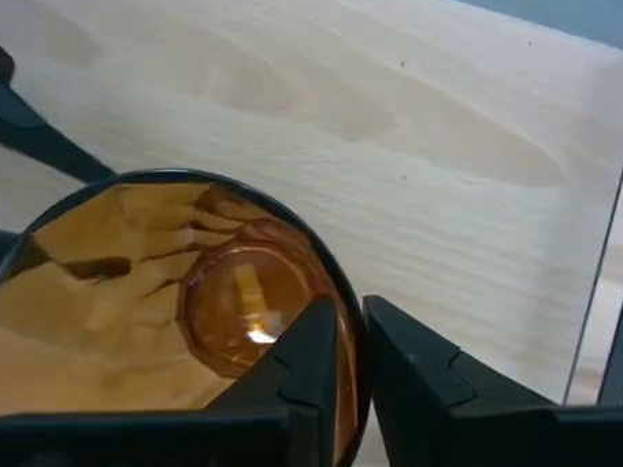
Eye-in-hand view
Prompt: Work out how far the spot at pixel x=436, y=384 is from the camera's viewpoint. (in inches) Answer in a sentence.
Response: The spot at pixel x=436, y=384 has a depth from the camera of 2.6 in.

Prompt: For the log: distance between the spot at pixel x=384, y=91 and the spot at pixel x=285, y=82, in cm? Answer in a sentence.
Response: The 3D distance between the spot at pixel x=384, y=91 and the spot at pixel x=285, y=82 comes to 4.7 cm.

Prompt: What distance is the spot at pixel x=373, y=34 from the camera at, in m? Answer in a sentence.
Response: From the lens, the spot at pixel x=373, y=34 is about 0.214 m away.

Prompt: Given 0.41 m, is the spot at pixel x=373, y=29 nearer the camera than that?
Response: Yes.

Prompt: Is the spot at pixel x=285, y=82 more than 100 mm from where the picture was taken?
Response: Yes.

